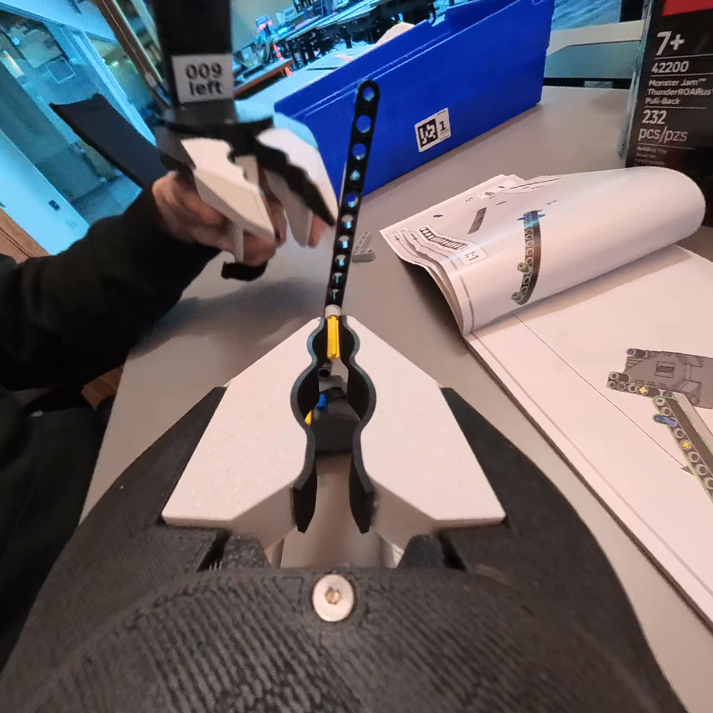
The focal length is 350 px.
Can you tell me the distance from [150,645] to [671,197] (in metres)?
0.265

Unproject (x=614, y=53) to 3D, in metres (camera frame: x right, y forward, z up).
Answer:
(0.310, 0.447, 0.370)

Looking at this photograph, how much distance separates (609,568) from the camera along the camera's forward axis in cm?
6.0

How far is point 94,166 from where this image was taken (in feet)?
14.289

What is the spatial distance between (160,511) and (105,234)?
0.337 metres

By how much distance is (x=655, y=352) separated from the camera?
17.7cm

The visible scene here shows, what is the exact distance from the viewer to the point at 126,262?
1.003ft

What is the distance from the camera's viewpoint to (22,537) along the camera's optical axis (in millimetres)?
225

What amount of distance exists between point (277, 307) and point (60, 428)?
0.217 metres

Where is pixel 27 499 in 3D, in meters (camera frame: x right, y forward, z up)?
(-0.237, 0.239, -0.102)

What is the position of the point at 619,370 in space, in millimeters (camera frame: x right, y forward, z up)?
(123, 176, -6)

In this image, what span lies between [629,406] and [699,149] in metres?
0.152

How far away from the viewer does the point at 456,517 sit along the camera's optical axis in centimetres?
6.6

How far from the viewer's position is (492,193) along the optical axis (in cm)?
32.4

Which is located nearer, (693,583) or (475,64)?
(693,583)

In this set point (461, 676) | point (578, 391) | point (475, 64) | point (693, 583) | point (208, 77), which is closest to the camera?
point (461, 676)

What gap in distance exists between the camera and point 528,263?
0.644 ft

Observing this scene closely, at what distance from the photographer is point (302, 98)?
50.2cm

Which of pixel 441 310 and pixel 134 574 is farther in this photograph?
pixel 441 310

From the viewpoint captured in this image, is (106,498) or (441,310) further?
(441,310)

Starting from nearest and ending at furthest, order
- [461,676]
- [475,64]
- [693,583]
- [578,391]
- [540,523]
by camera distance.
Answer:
[461,676]
[540,523]
[693,583]
[578,391]
[475,64]

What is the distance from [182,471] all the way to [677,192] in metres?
0.255

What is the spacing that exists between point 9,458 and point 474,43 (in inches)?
21.65
